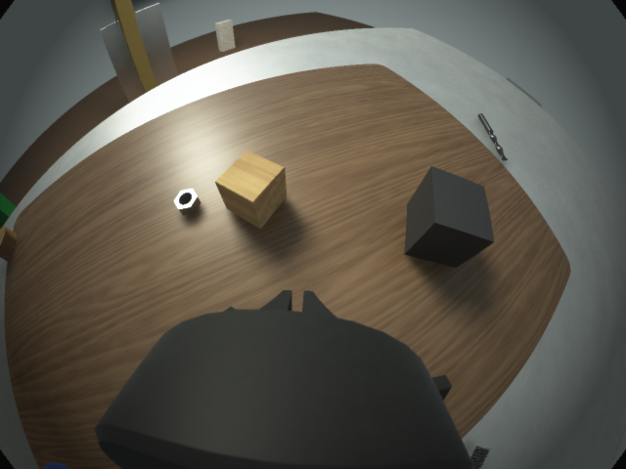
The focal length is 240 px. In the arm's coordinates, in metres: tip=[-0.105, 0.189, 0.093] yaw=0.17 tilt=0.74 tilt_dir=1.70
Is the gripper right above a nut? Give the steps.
Nut: pixel (186, 197)
Spot straight below the gripper: (298, 302)
Offset right in the picture ≈ -0.084 m
Offset up in the picture ≈ 0.067 m
Picture right, in the arm's axes = (cos(yaw), sin(yaw)) = (cos(0.17), sin(0.17)) = (0.986, 0.169)
Picture up, in the arm's axes = (-sin(yaw), cos(yaw)) = (-0.169, 0.986)
Move = offset right · picture right + offset up · picture up = -0.084 · (0.986, 0.169) + 0.067 · (-0.169, 0.986) = (-0.094, 0.052) m
New position = tip + move = (-0.105, 0.189) + (-0.094, 0.052) = (-0.199, 0.241) m
Length of the move = √((-0.094)² + 0.052²) = 0.107 m
Lined up (within 0.02 m)? 0.107 ≥ 0.02, so no
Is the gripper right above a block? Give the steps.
Block: pixel (252, 188)
Spot straight below the gripper: (298, 302)
Offset right in the picture ≈ -0.027 m
Offset up in the picture ≈ 0.055 m
Picture right, in the arm's axes = (cos(yaw), sin(yaw)) = (cos(0.17), sin(0.17)) = (0.986, 0.169)
Picture up, in the arm's axes = (-sin(yaw), cos(yaw)) = (-0.169, 0.986)
Move = offset right · picture right + offset up · picture up = -0.027 · (0.986, 0.169) + 0.055 · (-0.169, 0.986) = (-0.036, 0.050) m
New position = tip + move = (-0.105, 0.189) + (-0.036, 0.050) = (-0.141, 0.239) m
Length of the move = √((-0.036)² + 0.050²) = 0.062 m
Lined up (within 0.02 m)? 0.062 ≥ 0.02, so no
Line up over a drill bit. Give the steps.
Drill bit: pixel (491, 136)
Spot straight below the gripper: (298, 302)
Offset right in the picture ≈ 0.232 m
Offset up in the picture ≈ 0.192 m
Picture right, in the arm's axes = (cos(yaw), sin(yaw)) = (cos(0.17), sin(0.17)) = (0.986, 0.169)
Picture up, in the arm's axes = (-sin(yaw), cos(yaw)) = (-0.169, 0.986)
Move = offset right · picture right + offset up · picture up = 0.232 · (0.986, 0.169) + 0.192 · (-0.169, 0.986) = (0.196, 0.229) m
New position = tip + move = (-0.105, 0.189) + (0.196, 0.229) = (0.091, 0.418) m
Length of the move = √(0.196² + 0.229²) = 0.301 m
Lined up before the move (within 0.02 m)? 0.301 ≥ 0.02, so no
